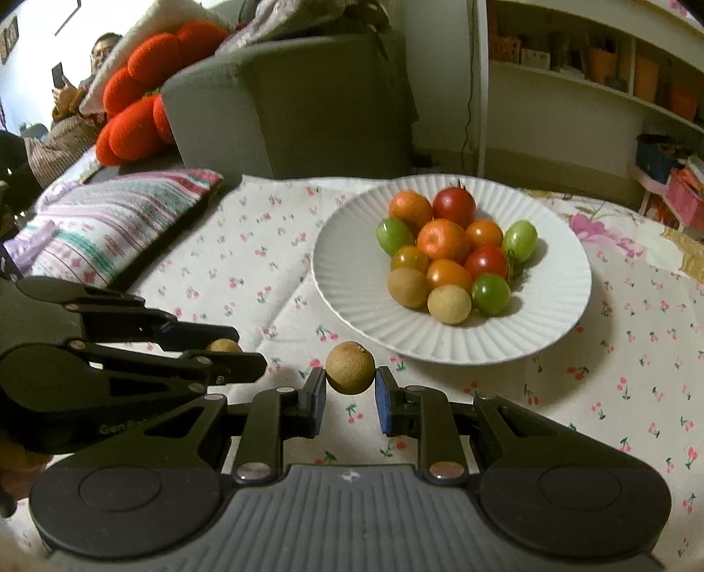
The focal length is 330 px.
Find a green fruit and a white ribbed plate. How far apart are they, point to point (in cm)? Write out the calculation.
Green fruit: pixel (394, 235), depth ~ 24.8 cm
White ribbed plate: pixel (350, 265), depth ~ 24.6 cm
Offset in the image plane ~ 4.1 cm
Depth offset = 24.8 - 24.6 = 0.2 cm
Straight-line distance = sqrt(offset in the image plane**2 + depth offset**2) = sqrt(4.1**2 + 0.2**2) = 4.1 cm
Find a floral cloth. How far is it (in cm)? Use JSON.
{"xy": [621, 376], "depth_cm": 17.4}
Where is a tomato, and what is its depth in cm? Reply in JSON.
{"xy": [487, 259], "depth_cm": 21.8}
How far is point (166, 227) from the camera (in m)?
0.35
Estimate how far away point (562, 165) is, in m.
0.96
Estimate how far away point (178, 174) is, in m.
0.40
